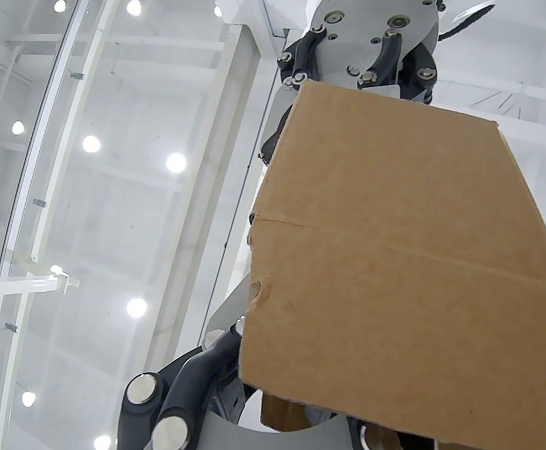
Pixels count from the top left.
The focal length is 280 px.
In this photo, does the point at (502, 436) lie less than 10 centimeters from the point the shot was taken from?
yes
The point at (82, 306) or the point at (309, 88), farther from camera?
the point at (82, 306)
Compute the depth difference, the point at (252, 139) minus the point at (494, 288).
about 325 centimeters
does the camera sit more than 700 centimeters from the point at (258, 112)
no
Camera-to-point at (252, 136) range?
about 334 centimeters
